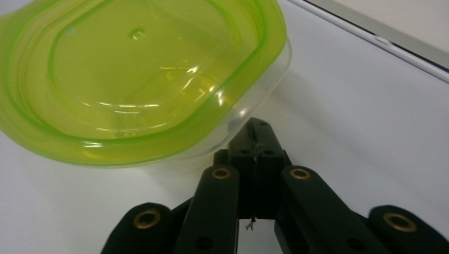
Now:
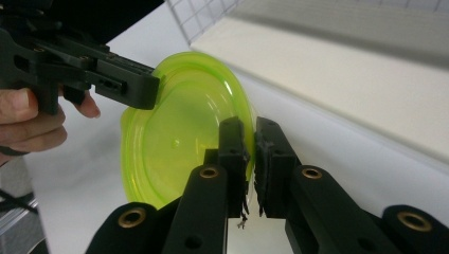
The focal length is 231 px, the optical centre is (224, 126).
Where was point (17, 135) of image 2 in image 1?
out of view
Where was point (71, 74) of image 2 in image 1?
moved
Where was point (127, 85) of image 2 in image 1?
moved
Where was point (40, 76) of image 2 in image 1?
moved
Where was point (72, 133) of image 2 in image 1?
out of view
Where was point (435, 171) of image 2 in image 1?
[338, 30]
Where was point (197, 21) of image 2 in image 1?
out of view
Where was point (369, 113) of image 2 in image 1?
out of view
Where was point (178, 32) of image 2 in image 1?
out of view
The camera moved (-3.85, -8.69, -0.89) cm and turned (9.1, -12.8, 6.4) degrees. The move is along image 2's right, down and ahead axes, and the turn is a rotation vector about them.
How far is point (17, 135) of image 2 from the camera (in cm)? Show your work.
In image 1: out of view, so can't triangulate
Estimated depth ~ 19.2 cm
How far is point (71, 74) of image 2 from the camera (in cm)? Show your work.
In image 1: it moved, so can't triangulate
Estimated depth ~ 14.3 cm
